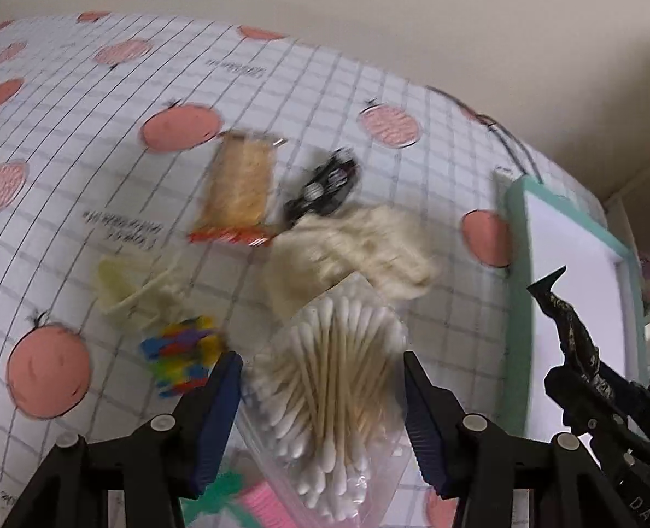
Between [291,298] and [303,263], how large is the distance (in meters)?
0.022

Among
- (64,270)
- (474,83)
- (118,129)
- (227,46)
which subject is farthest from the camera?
(474,83)

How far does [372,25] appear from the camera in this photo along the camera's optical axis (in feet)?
1.241

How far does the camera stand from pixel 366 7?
13.98 inches

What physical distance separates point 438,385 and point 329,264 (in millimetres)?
113

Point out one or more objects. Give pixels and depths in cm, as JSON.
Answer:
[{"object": "cream cloth", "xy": [361, 247], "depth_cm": 19.2}, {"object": "cracker packet", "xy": [238, 187], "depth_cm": 20.9}, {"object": "cream hair clip", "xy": [136, 287], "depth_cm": 14.1}, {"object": "small black toy car", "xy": [325, 184], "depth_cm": 21.8}]

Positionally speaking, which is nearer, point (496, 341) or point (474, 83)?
point (496, 341)

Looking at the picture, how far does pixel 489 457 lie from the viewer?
0.199ft

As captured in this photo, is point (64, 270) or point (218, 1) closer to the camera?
point (64, 270)

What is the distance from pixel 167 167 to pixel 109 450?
0.218 m

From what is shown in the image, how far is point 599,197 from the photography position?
0.470 m

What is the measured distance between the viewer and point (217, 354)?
6.07 inches

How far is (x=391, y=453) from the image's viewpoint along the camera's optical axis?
10.1 cm

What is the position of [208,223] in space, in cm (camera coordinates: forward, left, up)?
(20.3, 7.4, 2.6)

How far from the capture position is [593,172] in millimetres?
439

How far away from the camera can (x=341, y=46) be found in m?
0.417

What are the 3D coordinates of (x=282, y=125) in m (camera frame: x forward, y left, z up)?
(0.276, 0.037, 0.121)

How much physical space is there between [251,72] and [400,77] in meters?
0.183
